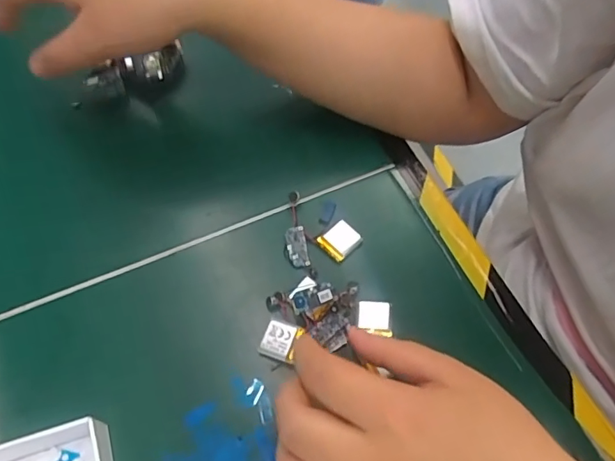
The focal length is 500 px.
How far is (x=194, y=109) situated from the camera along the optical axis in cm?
39.1

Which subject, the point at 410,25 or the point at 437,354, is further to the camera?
the point at 410,25

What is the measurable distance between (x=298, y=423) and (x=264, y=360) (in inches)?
2.88

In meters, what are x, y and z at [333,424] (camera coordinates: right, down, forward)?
(0.011, 0.082, 0.210)

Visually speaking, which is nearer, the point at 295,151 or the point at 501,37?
the point at 501,37

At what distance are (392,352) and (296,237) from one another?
103 mm

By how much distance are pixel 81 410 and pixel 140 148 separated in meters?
0.210

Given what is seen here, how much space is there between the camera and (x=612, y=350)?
302 millimetres

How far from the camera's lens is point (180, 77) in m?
0.381

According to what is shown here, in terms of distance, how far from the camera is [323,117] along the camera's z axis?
1.176 feet

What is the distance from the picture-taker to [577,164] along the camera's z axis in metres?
0.279

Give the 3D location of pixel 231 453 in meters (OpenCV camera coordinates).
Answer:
(-0.041, 0.119, 0.262)

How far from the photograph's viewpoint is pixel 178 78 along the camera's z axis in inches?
15.01

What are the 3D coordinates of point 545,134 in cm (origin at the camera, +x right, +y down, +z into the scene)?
(15.1, -6.1, 31.9)

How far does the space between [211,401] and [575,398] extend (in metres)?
0.202

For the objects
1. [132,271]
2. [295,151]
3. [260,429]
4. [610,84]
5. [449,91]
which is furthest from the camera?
[295,151]

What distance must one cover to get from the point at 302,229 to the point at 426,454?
6.42 inches

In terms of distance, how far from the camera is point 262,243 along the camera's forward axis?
322 mm

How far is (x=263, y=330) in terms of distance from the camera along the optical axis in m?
0.293

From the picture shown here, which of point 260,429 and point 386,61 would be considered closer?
point 260,429

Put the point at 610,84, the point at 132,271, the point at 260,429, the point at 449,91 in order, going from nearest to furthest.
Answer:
1. the point at 610,84
2. the point at 260,429
3. the point at 132,271
4. the point at 449,91

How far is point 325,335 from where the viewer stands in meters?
0.285

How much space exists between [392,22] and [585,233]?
174 mm
